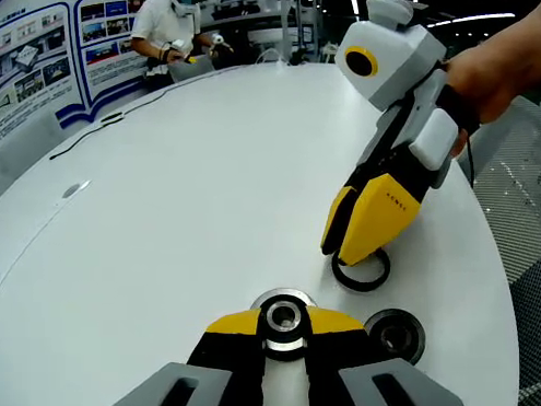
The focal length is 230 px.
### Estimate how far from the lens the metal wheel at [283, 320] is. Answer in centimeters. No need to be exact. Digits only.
12

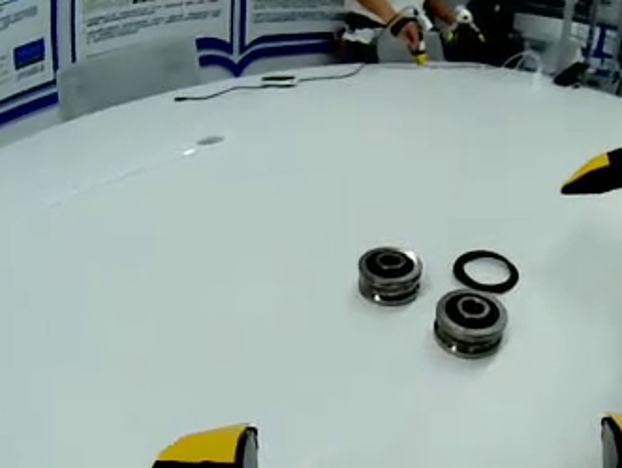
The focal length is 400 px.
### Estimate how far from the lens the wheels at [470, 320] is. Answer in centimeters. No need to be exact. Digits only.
20

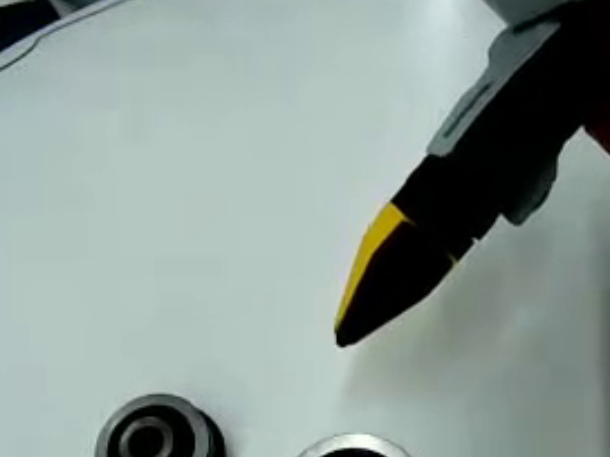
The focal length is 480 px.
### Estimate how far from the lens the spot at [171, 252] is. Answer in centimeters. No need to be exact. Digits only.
24

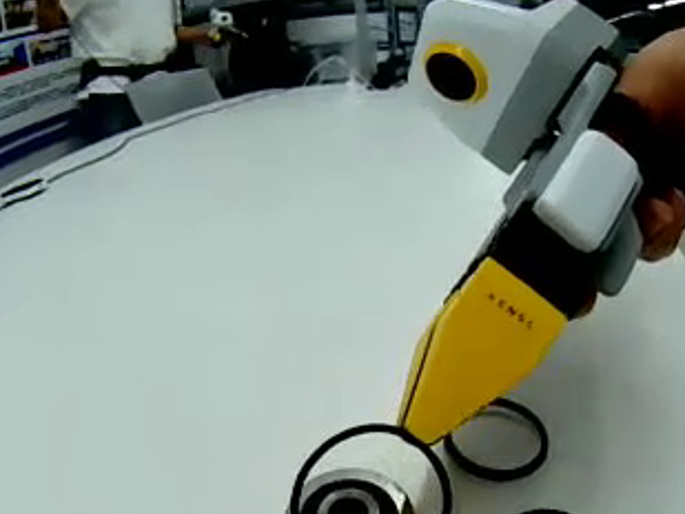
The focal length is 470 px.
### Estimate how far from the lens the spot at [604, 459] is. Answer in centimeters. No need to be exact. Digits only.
16

